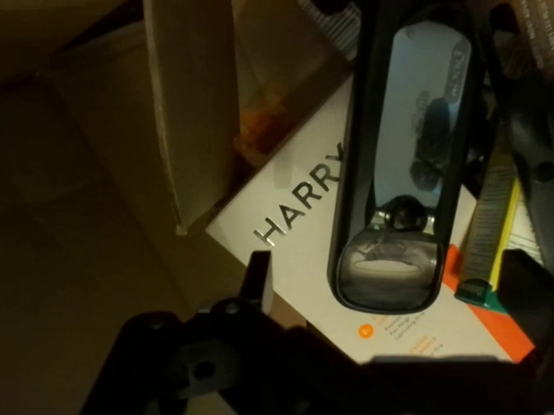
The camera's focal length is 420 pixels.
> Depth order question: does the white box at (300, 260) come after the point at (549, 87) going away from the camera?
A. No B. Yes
B.
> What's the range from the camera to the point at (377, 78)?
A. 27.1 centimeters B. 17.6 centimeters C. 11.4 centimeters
B.
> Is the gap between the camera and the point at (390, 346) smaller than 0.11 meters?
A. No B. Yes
A.
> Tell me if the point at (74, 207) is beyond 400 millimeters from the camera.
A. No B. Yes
A.
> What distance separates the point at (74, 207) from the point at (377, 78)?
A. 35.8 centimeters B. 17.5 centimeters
B.
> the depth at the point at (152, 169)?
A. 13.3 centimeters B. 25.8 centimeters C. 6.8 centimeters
B.
